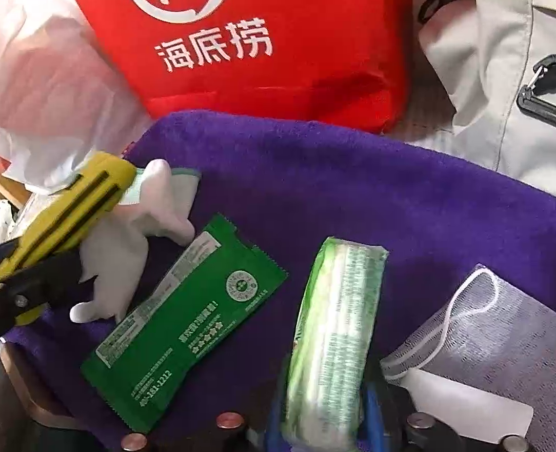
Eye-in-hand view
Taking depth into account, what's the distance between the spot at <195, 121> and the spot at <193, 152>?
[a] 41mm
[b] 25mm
b
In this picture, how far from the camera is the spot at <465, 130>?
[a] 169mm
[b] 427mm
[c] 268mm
a
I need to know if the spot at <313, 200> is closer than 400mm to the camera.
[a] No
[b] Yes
b
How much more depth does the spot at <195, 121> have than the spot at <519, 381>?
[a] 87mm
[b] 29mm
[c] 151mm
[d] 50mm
c
